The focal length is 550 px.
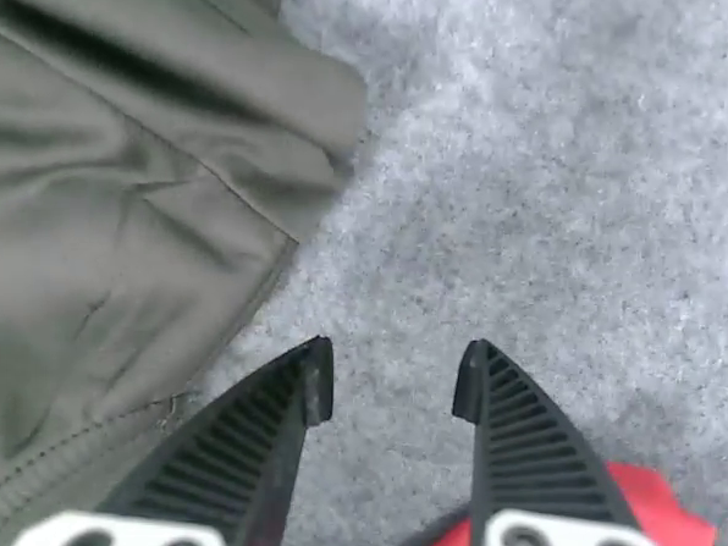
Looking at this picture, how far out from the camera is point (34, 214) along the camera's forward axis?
0.447 ft

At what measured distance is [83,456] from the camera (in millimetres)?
129

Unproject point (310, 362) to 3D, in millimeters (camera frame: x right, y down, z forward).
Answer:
(-12, 19, 121)

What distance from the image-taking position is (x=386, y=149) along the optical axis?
0.475 feet

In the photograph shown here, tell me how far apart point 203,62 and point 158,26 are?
0.012 meters

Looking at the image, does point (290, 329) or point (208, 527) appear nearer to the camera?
point (208, 527)

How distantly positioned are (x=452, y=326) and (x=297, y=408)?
62mm

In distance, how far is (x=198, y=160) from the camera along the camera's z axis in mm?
140

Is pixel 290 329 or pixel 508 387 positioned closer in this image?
pixel 508 387

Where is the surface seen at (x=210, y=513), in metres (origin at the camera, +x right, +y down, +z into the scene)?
(-0.022, 0.035, 0.081)

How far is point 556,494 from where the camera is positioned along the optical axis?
0.276 ft

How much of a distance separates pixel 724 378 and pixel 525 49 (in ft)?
0.398

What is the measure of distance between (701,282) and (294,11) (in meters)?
0.139

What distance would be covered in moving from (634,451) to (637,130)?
3.96 inches

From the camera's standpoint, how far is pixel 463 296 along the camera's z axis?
159 mm

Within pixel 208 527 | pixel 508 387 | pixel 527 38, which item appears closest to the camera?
pixel 208 527

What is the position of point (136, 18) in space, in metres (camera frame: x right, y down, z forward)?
(-0.051, -0.057, 0.124)

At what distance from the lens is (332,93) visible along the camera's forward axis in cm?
13.9

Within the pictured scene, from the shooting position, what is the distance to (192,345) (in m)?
0.147

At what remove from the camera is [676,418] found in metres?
0.180

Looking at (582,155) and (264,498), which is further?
(582,155)

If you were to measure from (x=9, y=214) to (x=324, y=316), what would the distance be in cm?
8.3

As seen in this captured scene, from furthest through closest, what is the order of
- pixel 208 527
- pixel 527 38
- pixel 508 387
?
pixel 527 38 > pixel 508 387 > pixel 208 527
